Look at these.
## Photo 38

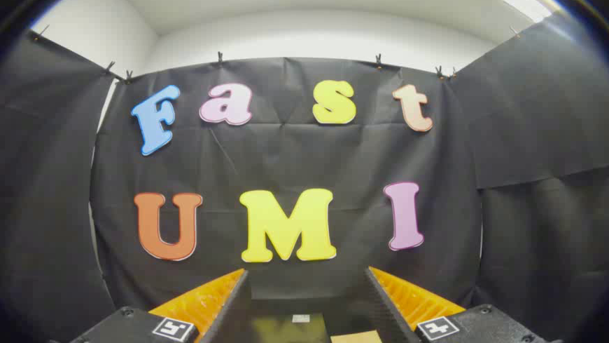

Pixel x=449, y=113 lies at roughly thirty-six inches from the camera.
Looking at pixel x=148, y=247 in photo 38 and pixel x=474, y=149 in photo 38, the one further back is pixel x=474, y=149 in photo 38.
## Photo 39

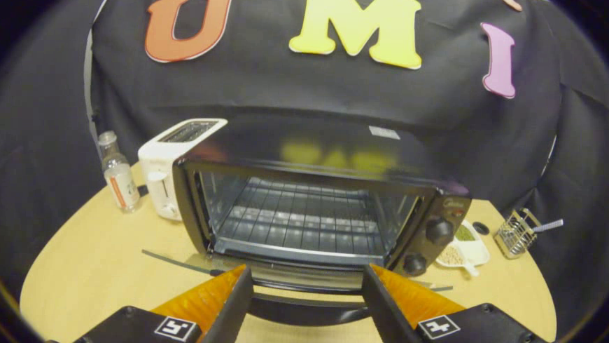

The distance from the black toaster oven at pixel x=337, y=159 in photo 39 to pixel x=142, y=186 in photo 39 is twenty inches.
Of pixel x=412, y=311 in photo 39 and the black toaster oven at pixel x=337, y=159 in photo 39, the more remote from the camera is the black toaster oven at pixel x=337, y=159 in photo 39.
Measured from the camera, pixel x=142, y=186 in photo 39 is eighteen inches away.
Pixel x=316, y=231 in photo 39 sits thirteen inches from the camera.
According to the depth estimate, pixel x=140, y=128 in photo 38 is thirty-two inches from the camera.
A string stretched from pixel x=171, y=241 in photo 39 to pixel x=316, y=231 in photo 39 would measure ten inches.
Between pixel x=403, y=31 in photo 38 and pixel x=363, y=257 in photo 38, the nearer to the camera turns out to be pixel x=363, y=257 in photo 38.
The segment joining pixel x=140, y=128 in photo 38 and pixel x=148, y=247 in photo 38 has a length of twenty-four inches.
